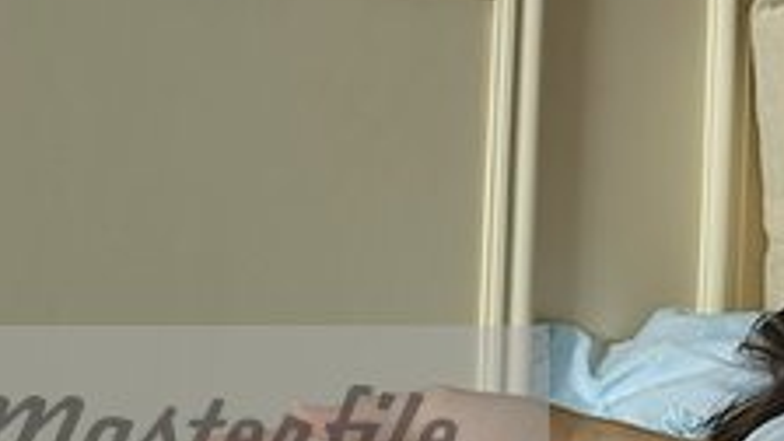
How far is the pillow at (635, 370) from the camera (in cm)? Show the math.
Edges: (536, 368), (763, 376)
True size ≈ 18.7 cm
Apparent size = √((763 − 536)² + (376 − 368)²) = 227 px
Focal length ≈ 1970 px
Distance from the camera = focal length × true size ÷ apparent size = 1970 × 18.7 ÷ 227 = 162.3 cm
